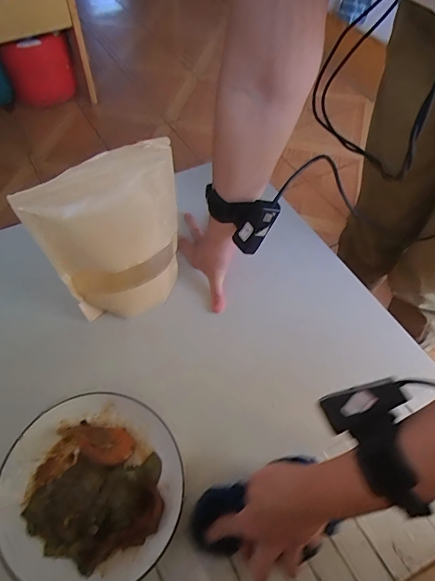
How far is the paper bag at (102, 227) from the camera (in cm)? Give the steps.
Edge pixels: (13, 211), (169, 140)
True size ~ 21.7 cm
Apparent size = sqrt((169 - 13)**2 + (211 - 140)**2) = 171 px
Focal length ~ 380 px
Distance from the camera = focal length * true size / apparent size = 380 * 21.7 / 171 = 48.2 cm
